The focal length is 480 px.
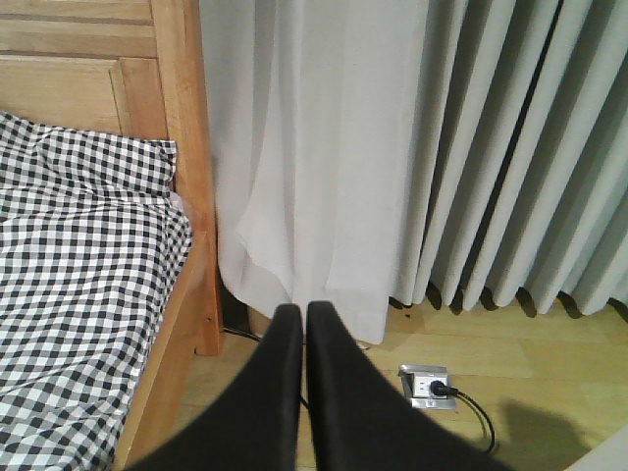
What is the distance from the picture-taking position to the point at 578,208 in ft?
4.01

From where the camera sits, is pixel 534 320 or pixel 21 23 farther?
pixel 534 320

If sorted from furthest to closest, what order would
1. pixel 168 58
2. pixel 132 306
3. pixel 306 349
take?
pixel 168 58
pixel 132 306
pixel 306 349

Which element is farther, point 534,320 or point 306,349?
point 534,320

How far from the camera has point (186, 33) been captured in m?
0.81

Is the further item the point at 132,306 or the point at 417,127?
the point at 417,127

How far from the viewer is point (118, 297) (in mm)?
689

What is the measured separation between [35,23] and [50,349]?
1.768ft

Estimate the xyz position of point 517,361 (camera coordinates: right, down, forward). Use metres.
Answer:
(0.570, 0.392, 1.303)

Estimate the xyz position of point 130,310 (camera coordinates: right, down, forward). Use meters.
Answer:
(-0.241, 0.134, 0.681)

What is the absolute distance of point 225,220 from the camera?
3.552 feet

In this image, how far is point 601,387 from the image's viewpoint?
1.25m

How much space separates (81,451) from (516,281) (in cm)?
119.1

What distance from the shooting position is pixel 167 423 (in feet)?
2.61

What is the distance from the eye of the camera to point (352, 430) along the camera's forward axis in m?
0.07

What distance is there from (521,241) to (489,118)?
0.36m

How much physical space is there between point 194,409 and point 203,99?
2.331 feet

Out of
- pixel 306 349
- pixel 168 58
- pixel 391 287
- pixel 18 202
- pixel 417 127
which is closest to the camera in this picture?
pixel 306 349

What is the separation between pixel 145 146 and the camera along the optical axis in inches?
35.77

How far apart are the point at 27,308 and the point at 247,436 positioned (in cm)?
71.0

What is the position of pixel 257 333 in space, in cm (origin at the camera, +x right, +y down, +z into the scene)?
(-12.2, 31.8, 130.2)

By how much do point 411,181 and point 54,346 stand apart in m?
0.83

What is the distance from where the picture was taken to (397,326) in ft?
4.55
